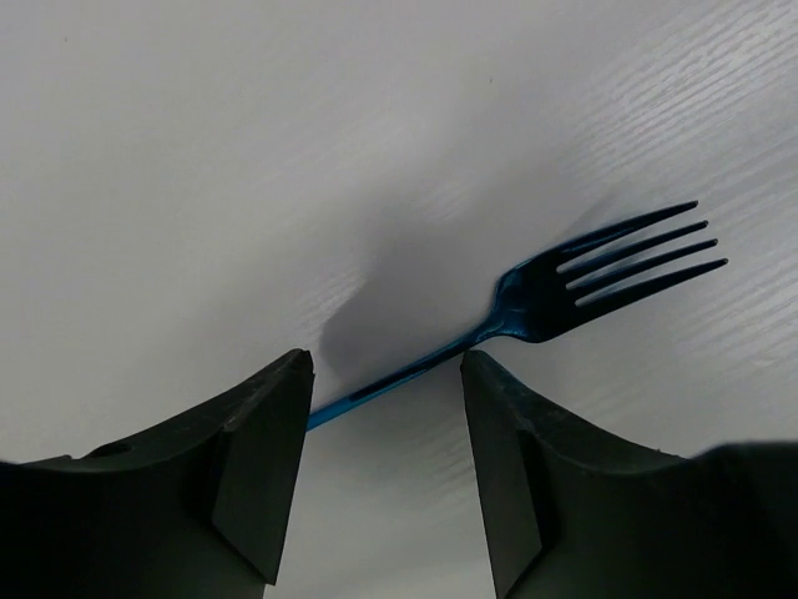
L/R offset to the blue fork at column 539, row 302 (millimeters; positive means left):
-44
